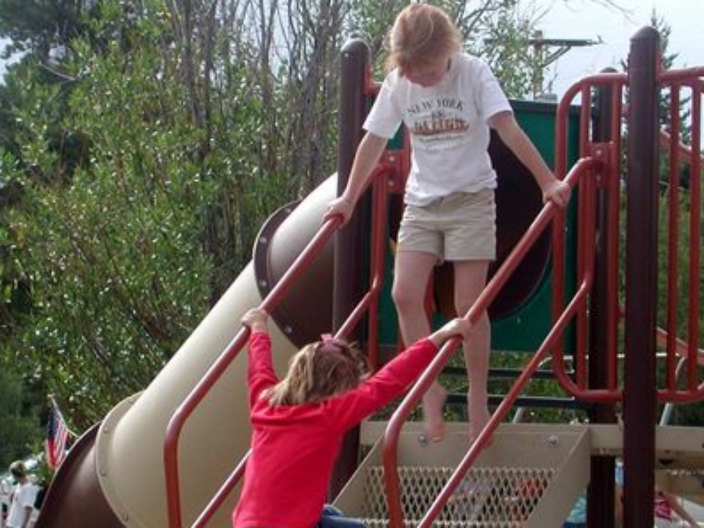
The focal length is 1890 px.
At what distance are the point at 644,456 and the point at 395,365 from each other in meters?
1.07

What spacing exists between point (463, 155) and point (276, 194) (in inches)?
269

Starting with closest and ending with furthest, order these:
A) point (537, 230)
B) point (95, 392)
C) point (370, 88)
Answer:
point (537, 230), point (370, 88), point (95, 392)

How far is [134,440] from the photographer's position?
8.23 metres

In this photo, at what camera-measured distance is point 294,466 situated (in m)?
5.22

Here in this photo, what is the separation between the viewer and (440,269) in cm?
673

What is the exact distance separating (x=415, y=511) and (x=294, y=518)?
3.44 feet

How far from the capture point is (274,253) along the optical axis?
308 inches

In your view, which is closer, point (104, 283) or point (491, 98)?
point (491, 98)

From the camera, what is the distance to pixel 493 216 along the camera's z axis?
6.03 m

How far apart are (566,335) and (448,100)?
178cm

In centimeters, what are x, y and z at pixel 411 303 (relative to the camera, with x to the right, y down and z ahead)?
(19, 13, 606)

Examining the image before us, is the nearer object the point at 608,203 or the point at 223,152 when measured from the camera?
the point at 608,203

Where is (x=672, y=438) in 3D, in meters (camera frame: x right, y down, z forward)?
(1.02, 0.55, 6.00)

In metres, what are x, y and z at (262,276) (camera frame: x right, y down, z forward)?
(-0.37, 0.05, 7.88)

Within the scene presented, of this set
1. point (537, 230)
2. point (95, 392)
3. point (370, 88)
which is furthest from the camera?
point (95, 392)

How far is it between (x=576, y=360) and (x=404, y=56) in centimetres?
134

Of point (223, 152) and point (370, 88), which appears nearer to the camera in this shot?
point (370, 88)

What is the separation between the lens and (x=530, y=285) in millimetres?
6996

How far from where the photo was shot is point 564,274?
6594mm

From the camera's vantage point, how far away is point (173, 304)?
12277mm

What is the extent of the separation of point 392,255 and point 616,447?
1326 mm

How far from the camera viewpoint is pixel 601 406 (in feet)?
22.1
